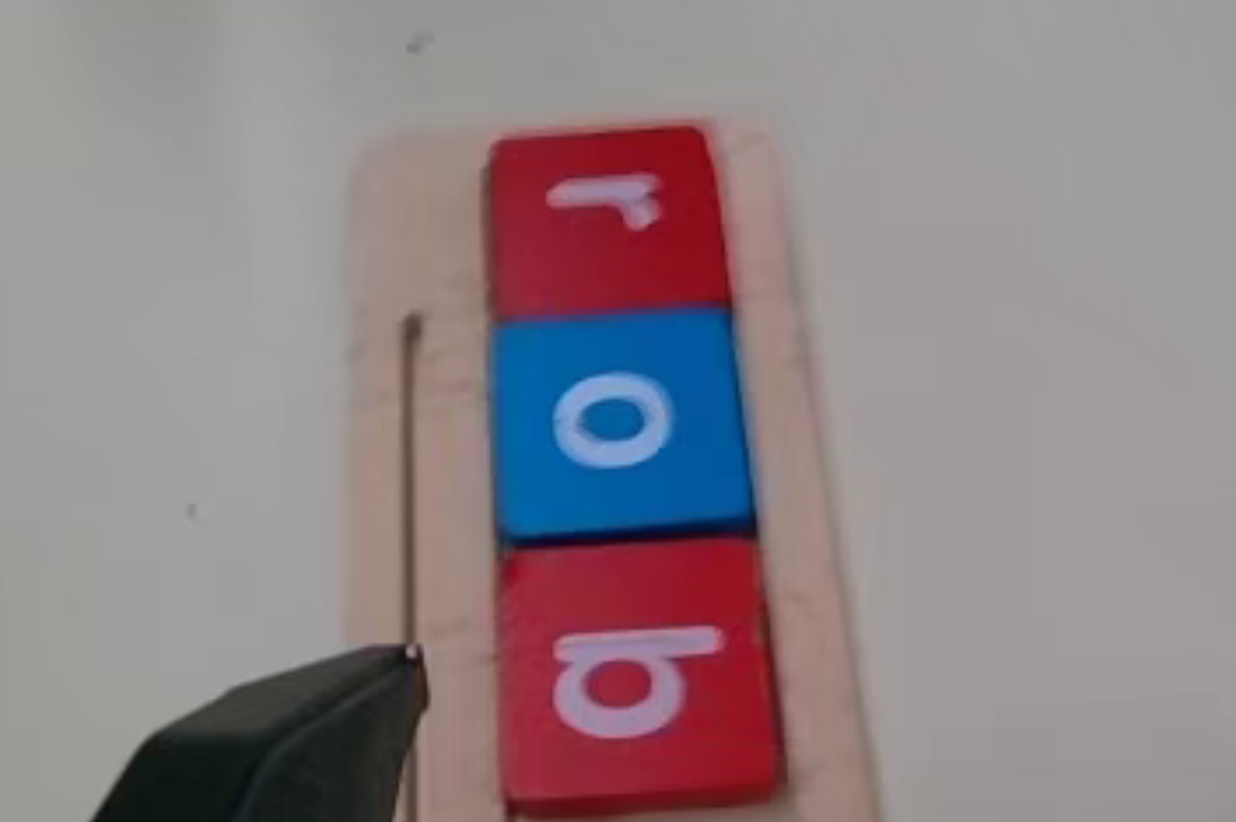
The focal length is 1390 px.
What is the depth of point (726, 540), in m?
0.166
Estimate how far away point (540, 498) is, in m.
0.167
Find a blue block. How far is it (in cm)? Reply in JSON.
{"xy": [618, 428], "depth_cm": 17.1}
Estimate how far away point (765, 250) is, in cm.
19.4
